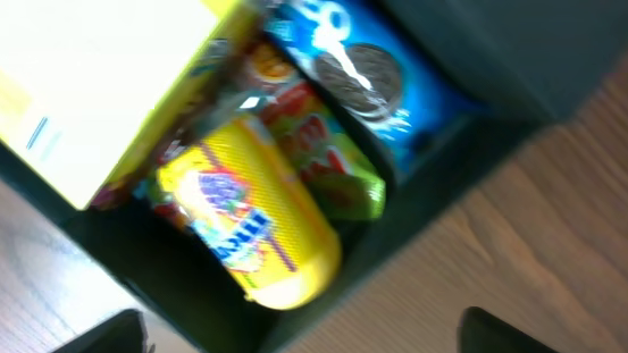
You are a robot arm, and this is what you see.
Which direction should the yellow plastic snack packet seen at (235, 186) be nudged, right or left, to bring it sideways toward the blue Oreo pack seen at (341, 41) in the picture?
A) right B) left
A)
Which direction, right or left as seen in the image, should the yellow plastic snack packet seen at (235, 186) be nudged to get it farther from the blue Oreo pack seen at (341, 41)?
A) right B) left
B)
